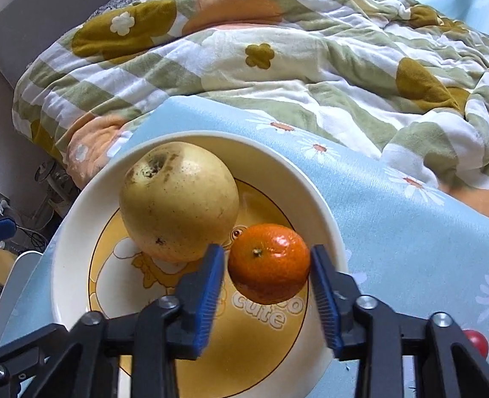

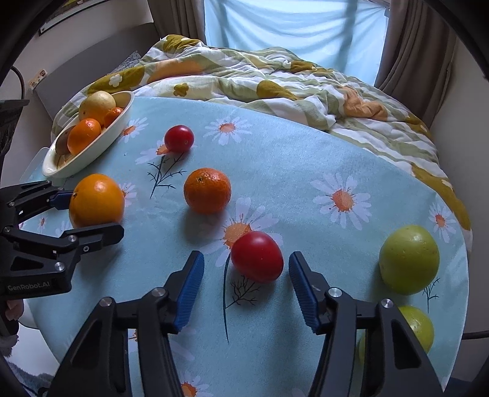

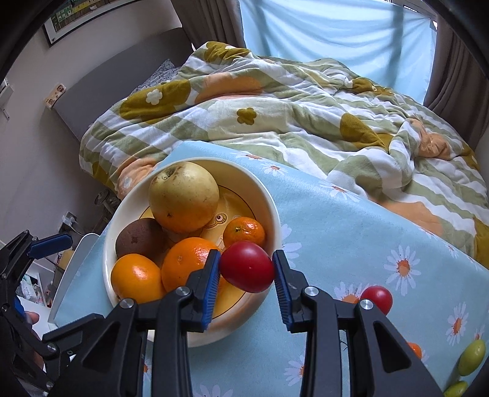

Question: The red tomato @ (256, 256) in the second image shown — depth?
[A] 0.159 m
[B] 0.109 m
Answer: B

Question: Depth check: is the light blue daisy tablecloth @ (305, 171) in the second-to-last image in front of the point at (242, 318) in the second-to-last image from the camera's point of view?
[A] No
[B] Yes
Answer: A

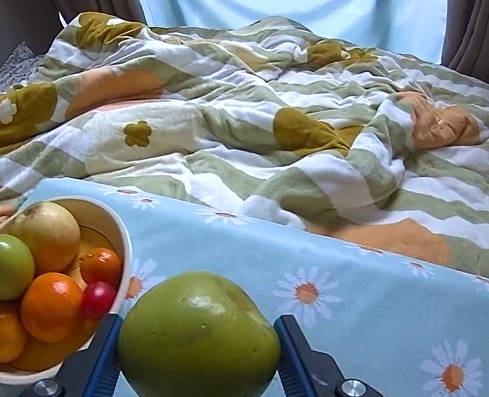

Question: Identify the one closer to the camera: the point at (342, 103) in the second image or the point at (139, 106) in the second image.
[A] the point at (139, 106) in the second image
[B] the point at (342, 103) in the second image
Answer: A

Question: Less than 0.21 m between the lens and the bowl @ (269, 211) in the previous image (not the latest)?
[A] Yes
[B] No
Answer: A

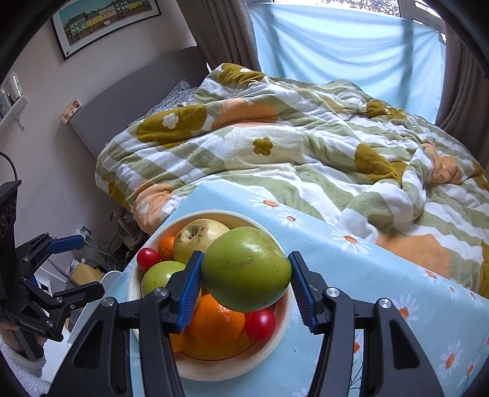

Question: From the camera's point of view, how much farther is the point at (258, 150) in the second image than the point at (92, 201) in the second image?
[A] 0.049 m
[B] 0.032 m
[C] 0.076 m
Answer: C

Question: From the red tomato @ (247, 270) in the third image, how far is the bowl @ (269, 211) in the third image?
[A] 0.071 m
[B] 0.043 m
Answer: A

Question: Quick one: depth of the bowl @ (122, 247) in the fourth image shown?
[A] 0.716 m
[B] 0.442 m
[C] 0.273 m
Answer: C

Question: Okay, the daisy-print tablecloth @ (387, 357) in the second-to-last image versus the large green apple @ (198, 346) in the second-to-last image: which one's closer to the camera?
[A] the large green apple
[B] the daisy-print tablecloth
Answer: A

